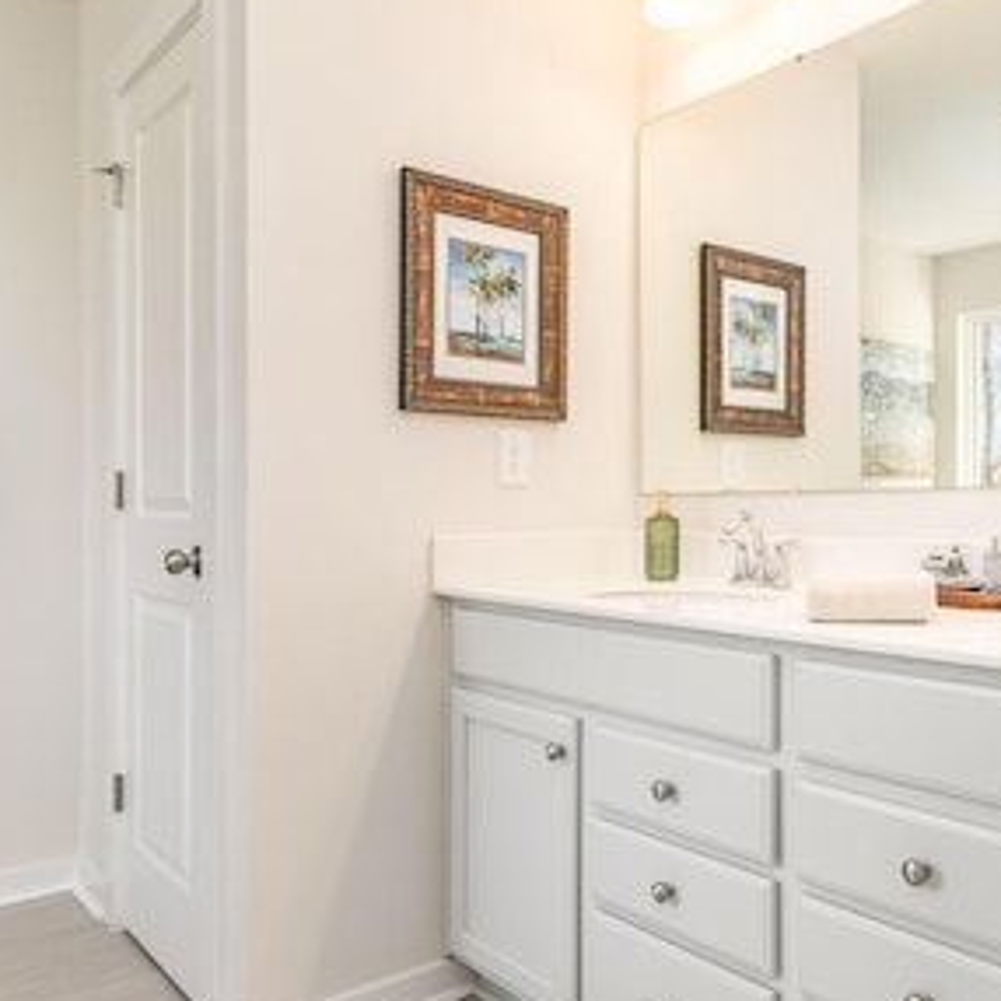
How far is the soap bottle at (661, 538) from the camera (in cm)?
226.2
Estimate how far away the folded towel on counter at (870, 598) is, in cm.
152.8
